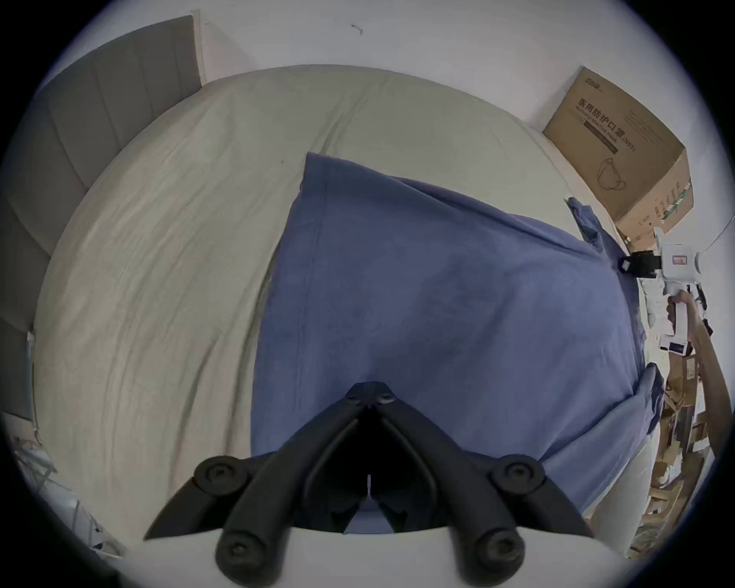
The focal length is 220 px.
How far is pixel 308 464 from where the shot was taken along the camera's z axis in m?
0.05

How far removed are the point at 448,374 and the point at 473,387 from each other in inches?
0.90

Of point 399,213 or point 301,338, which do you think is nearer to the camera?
point 301,338

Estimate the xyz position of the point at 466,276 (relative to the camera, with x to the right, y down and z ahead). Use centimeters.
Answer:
(7.9, -1.5, 16.3)

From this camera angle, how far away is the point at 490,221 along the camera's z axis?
0.618 ft

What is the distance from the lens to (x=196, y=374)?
0.10m

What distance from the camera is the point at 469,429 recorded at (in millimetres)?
120

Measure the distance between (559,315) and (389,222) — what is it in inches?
7.54

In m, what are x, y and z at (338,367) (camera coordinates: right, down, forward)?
(-0.017, 0.043, 0.124)

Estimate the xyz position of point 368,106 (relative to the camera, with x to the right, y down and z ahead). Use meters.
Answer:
(0.001, -0.308, 0.269)

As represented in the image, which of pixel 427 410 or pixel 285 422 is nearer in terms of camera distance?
pixel 285 422

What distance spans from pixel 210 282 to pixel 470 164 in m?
0.31

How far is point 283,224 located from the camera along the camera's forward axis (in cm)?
14.8

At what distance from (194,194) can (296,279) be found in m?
0.15

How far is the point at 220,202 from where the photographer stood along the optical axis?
0.488 feet

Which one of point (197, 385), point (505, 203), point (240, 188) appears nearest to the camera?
point (197, 385)

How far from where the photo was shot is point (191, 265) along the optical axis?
12.4cm

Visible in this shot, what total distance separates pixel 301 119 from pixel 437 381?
0.34m

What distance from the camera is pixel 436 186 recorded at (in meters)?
0.19

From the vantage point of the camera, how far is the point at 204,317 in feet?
0.37

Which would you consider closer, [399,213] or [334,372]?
[334,372]

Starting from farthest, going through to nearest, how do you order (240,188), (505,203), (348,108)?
(348,108)
(505,203)
(240,188)
